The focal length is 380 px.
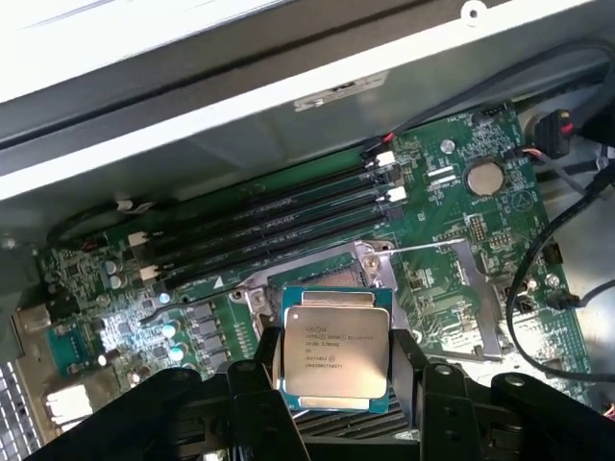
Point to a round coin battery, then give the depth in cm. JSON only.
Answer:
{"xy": [485, 177], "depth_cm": 21.7}

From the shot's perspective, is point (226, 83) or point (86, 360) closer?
point (226, 83)

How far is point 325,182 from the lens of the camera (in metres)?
0.221

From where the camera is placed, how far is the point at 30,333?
213mm

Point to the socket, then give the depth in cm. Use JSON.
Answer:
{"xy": [322, 274], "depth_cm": 22.5}

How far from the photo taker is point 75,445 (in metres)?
0.073

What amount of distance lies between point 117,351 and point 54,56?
204mm

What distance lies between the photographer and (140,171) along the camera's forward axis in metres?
0.149

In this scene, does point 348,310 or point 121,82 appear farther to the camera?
point 348,310

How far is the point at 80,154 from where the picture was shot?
7.8 centimetres

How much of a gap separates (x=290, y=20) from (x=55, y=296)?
23.2 cm

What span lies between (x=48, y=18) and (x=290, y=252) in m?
0.167

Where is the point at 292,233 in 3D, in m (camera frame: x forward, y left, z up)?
(0.226, 0.009, 0.001)

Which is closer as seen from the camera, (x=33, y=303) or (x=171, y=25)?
(x=171, y=25)

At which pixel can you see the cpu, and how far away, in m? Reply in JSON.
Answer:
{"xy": [335, 351], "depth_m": 0.138}

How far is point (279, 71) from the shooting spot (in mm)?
75

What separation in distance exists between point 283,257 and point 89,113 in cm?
15.9

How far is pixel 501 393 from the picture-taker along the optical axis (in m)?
0.096

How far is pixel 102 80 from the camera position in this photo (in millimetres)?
76

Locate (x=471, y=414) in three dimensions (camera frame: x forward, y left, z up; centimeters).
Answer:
(8.0, -3.5, -3.8)
